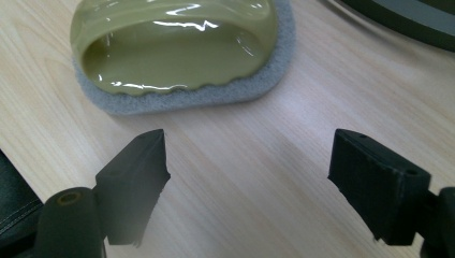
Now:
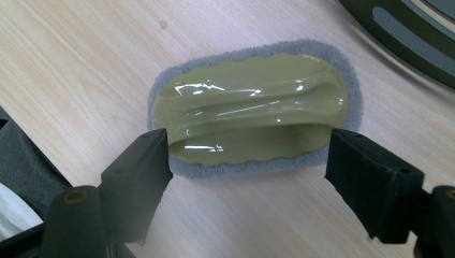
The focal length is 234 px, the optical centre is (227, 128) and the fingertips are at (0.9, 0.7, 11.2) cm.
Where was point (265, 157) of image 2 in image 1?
[193, 84]
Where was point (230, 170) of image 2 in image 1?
[156, 102]
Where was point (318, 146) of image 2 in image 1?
[249, 71]
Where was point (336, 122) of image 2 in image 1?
[262, 36]
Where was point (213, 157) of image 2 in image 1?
[136, 84]
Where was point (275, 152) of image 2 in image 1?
[203, 77]
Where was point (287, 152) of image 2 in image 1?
[215, 77]
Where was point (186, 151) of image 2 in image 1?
[107, 76]
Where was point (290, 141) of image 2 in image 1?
[218, 64]
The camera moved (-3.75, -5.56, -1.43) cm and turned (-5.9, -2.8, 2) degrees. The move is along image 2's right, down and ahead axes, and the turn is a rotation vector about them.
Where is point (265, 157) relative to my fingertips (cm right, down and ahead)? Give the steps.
In image 1: (193, 84)
Lens distortion: small
Without the rotation = (193, 84) rotated by (5.9, 2.8, -2) degrees = (202, 60)
Parallax in y = 60 - 157 = -97 px
Pixels from centre = 60 - 128 = -68 px
Depth = (focal length * move down - pixels from centre * move ahead) / parallax = (234 * (-5.56) - (-68) * (-1.43)) / (-97) = (-1301.04 - 97.24) / (-97) = -1398.28 / (-97) = 14.4 cm
Right of the camera = (x - centre x) * depth / focal length = (265 - 227) * 14.4 / 234 = 2.3 cm
Down from the camera = (y - centre y) * depth / focal length = (157 - 128) * 14.4 / 234 = 1.8 cm
Offset = (right, down, depth) - fingertips = (2.3, 1.8, 14.4) - (0.9, 0.7, 11.2) = (1.4, 1.1, 3.2) cm
Between the fingers? no
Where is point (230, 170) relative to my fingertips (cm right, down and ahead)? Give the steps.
In image 1: (156, 102)
Lens distortion: small
Without the rotation = (156, 102) rotated by (5.9, 2.8, -2) degrees = (166, 80)
Parallax in y = 80 - 170 = -90 px
Pixels from centre = 80 - 128 = -48 px
Depth = (focal length * move down - pixels from centre * move ahead) / parallax = (234 * (-5.56) - (-48) * (-1.43)) / (-90) = (-1301.04 - 68.64) / (-90) = -1369.68 / (-90) = 15.2 cm
Right of the camera = (x - centre x) * depth / focal length = (230 - 227) * 15.2 / 234 = 0.2 cm
Down from the camera = (y - centre y) * depth / focal length = (170 - 128) * 15.2 / 234 = 2.7 cm
Offset = (right, down, depth) - fingertips = (0.2, 2.7, 15.2) - (0.9, 0.7, 11.2) = (-0.7, 2.0, 4.0) cm
Between the fingers? no
